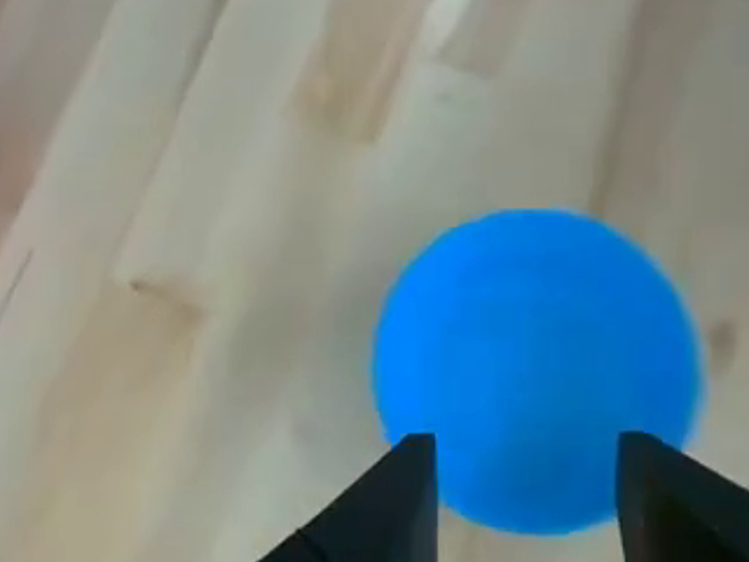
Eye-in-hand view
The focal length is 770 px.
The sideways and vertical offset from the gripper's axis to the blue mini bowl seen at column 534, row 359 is 1.6 centimetres to the right and 6.2 centimetres down.
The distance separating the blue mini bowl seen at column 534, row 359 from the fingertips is 21.0 centimetres.
